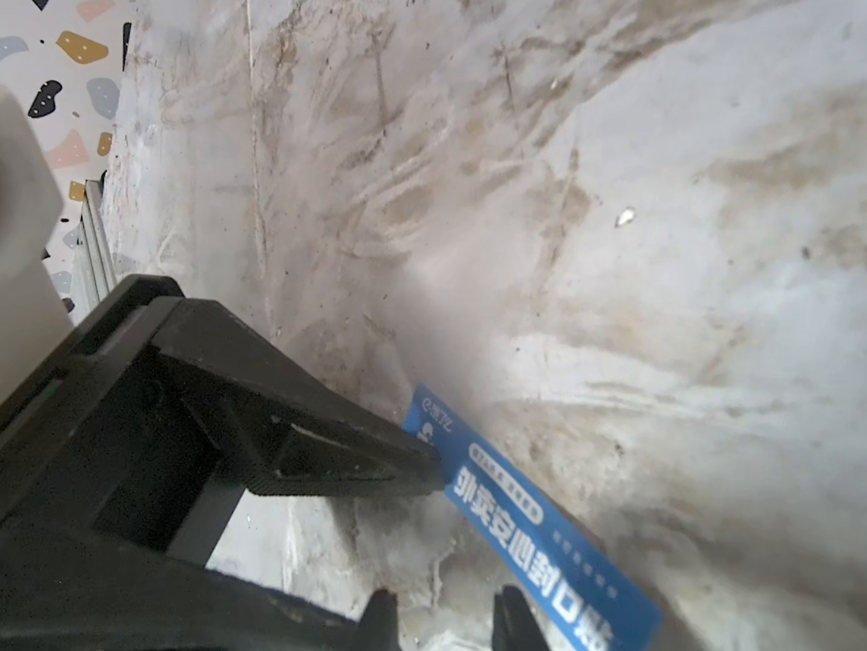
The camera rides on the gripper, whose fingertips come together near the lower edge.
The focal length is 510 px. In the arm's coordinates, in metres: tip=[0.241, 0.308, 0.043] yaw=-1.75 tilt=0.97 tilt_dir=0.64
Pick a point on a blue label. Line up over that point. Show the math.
Blue label: pixel (595, 604)
Where the gripper would land: (533, 583)
Error right in the picture ≈ 0.015 m
Error up in the picture ≈ 0.000 m
Picture right, in the arm's axes = (cos(yaw), sin(yaw)) = (cos(-1.75), sin(-1.75)) = (-0.178, -0.984)
Picture up, in the arm's axes = (-sin(yaw), cos(yaw)) = (0.984, -0.178)
Move = error right · picture right + error up · picture up = 0.015 · (-0.178, -0.984) + 0.000 · (0.984, -0.178) = (-0.003, -0.015) m
New position = tip + move = (0.241, 0.308) + (-0.003, -0.015) = (0.238, 0.293) m
Distance to move = √((-0.003)² + (-0.015)²) = 0.015 m
Lined up to begin with (within 0.02 m)? 0.015 < 0.02, so yes
